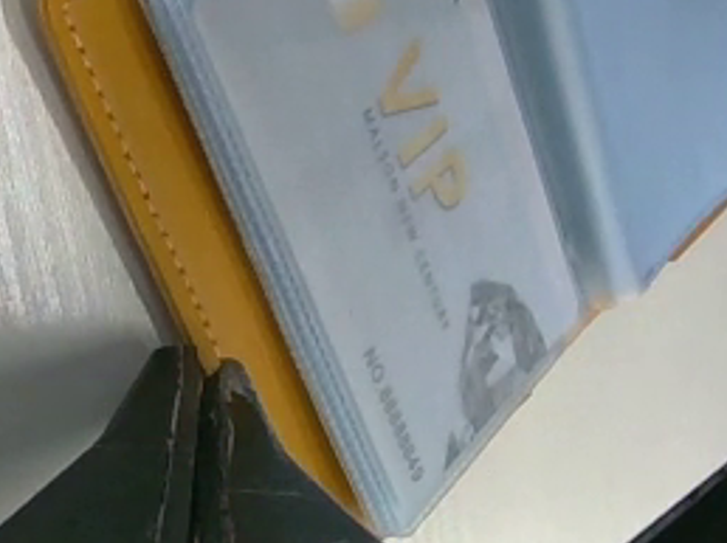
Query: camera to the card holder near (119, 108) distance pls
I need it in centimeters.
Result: Maybe 13.3 centimeters.
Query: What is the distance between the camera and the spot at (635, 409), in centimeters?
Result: Its depth is about 23.7 centimeters.
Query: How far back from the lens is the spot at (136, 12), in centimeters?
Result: About 13.4 centimeters.
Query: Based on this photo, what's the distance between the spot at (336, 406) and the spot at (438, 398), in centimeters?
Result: They're about 2.1 centimeters apart.
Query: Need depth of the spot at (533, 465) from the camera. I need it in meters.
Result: It's about 0.214 meters away.
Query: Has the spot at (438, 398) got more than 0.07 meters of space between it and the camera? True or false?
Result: true
